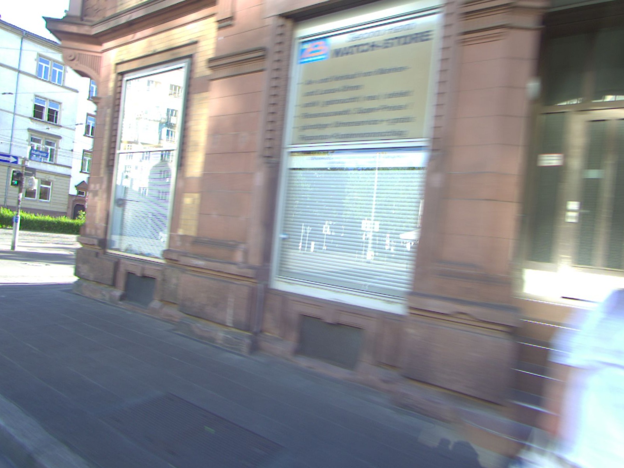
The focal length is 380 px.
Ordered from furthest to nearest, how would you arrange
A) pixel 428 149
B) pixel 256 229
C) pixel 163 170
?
pixel 163 170, pixel 256 229, pixel 428 149

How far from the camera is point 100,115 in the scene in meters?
7.12

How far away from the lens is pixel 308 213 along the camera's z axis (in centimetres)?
457

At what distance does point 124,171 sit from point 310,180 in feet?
13.8

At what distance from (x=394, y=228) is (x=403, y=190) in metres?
0.39

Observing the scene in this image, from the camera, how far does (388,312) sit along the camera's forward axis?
12.8 ft

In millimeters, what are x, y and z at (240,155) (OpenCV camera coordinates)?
(-880, -930, 4767)

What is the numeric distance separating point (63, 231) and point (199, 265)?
3045cm

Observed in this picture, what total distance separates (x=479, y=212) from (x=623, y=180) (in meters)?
2.47

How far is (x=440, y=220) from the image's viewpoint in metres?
3.46

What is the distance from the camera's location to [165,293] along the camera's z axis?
18.5 feet

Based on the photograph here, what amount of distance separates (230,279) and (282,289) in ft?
2.15

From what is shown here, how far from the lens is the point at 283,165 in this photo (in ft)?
15.4

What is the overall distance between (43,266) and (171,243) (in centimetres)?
855

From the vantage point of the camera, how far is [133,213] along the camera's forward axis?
6934 mm

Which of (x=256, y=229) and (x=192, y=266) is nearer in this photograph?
(x=256, y=229)

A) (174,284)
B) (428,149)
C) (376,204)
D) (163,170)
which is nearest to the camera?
(428,149)

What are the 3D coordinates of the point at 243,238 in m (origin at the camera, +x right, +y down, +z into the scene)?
(-0.84, 0.05, 4.67)

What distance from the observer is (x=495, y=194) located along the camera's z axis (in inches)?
129

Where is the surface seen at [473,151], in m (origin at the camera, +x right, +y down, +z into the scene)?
(1.41, -0.70, 3.40)

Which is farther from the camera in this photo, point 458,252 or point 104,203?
point 104,203

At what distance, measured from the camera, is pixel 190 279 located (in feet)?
16.4

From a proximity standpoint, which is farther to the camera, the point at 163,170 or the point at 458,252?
the point at 163,170
